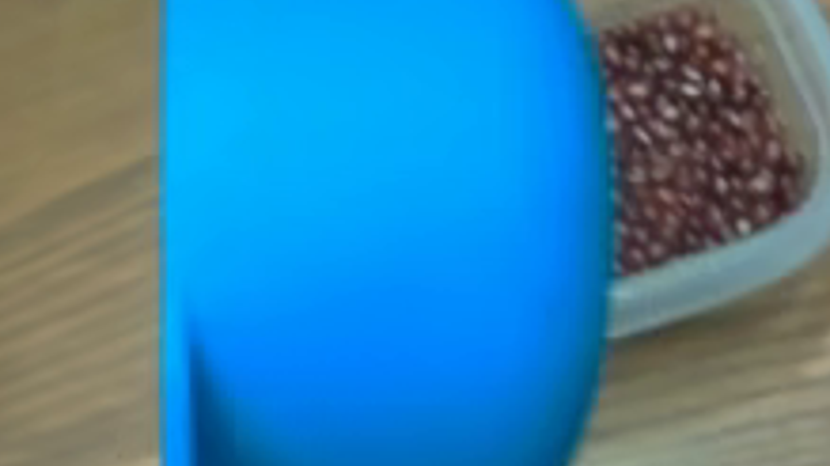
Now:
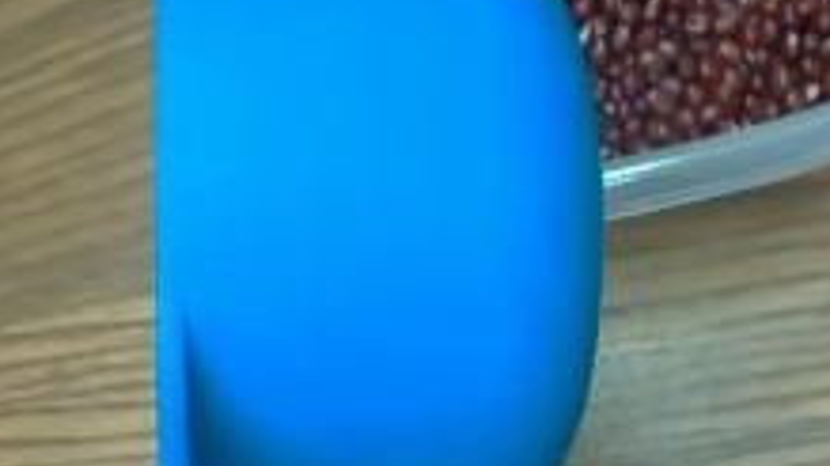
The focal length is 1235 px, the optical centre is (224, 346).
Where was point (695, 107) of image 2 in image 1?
[643, 246]
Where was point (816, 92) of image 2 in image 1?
[747, 225]
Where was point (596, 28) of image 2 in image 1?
hidden
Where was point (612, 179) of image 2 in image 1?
hidden
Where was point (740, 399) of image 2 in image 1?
out of view
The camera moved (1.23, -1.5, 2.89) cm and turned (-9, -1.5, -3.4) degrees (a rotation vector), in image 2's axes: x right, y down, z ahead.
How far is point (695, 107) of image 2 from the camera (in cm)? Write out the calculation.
In image 1: (643, 246)
Lens distortion: small
Corrected for the turn = (643, 246) rotated by (9, 1.5, 3.4) degrees = (701, 72)
Disparity in y = 72 − 107 = -35 px
Pixels from centre = 72 − 346 = -274 px
Depth = (focal length × move down − pixels from centre × move ahead) / disparity = (1235 × (-1.5) − (-274) × 2.89) / (-35) = (-1852.5 − (-791.86)) / (-35) = -1060.64 / (-35) = 30.3 cm
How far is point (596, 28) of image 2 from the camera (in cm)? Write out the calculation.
In image 1: hidden, so can't triangulate
Depth by eye ≈ 31.3 cm
